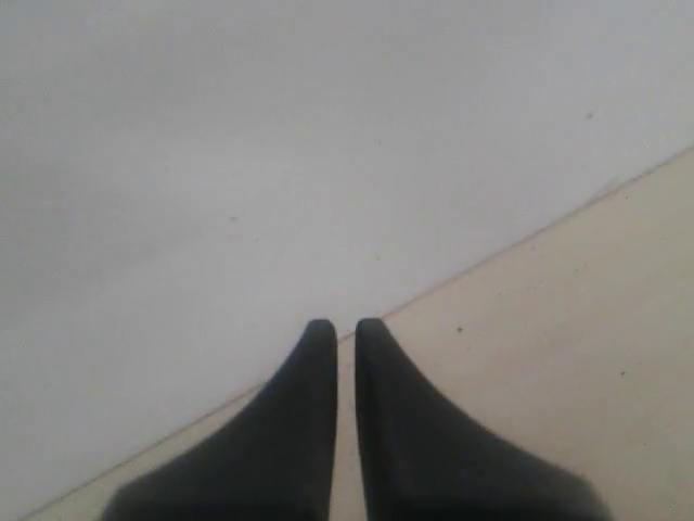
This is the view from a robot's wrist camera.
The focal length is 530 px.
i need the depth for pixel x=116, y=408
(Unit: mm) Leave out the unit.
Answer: 268
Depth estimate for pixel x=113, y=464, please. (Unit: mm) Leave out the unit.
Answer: 281
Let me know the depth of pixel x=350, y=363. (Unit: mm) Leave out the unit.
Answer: 94
